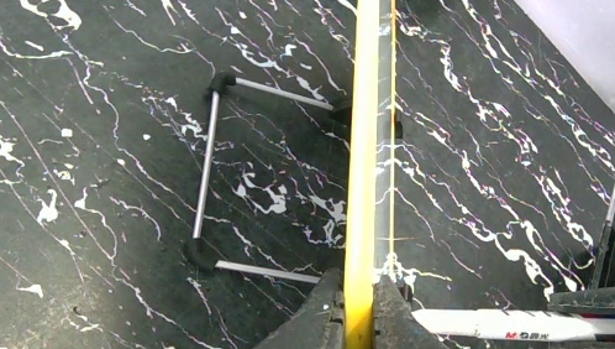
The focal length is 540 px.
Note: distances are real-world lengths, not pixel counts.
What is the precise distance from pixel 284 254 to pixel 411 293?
0.114 metres

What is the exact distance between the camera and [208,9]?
0.458m

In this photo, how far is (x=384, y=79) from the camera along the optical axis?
152 mm

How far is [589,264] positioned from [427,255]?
0.242 metres

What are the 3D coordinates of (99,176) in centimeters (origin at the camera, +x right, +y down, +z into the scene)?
(-13.0, 0.2, 35.4)

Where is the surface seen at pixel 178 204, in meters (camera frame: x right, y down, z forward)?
(-0.085, 0.021, 0.369)

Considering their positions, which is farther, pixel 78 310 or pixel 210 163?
pixel 210 163

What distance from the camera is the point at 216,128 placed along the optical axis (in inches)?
16.18

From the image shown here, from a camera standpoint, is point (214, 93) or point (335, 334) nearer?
point (335, 334)

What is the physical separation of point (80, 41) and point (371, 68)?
0.306m

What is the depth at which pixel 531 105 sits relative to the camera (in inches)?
25.35

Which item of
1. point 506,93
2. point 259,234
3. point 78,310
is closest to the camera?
point 78,310

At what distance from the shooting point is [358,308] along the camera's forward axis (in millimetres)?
116

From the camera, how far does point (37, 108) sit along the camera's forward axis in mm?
356

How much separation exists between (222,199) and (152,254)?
0.064 metres

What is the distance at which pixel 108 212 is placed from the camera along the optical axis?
0.345 metres

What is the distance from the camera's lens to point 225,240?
373 millimetres

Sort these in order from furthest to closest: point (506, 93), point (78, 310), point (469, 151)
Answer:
point (506, 93) > point (469, 151) > point (78, 310)

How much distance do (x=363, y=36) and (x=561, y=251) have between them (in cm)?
49.2

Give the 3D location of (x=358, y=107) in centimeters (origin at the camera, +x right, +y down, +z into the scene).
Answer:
(1.3, -1.7, 13.8)

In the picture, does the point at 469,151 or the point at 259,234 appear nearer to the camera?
the point at 259,234

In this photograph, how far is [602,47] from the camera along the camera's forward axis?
2.432 ft

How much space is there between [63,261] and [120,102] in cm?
11.9
